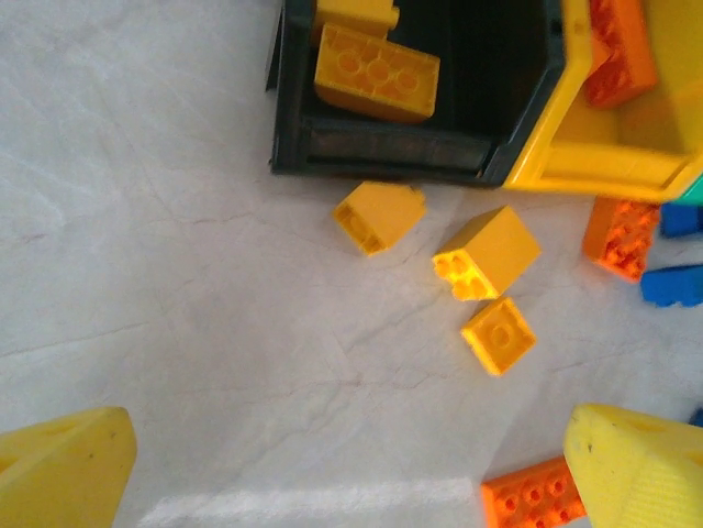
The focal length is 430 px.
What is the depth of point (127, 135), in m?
0.205
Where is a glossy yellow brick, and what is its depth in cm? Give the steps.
Pixel: (499, 336)
Endpoints: (482, 311), (517, 360)
Size in the image = sqrt((517 - 482)**2 + (360 - 311)**2) = 60 px
Physical size ~ 3.4 cm
Depth = focal length * physical size / size in the image = 430 * 3.4 / 60 = 24.4 cm
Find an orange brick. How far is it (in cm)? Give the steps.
Pixel: (621, 228)
Endpoints: (610, 269), (629, 200)
Size in the image = sqrt((629 - 610)**2 + (269 - 200)**2) = 72 px
Physical size ~ 4.4 cm
Depth = focal length * physical size / size in the image = 430 * 4.4 / 72 = 26.3 cm
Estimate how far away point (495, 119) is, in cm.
21.4
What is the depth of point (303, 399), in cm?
21.5
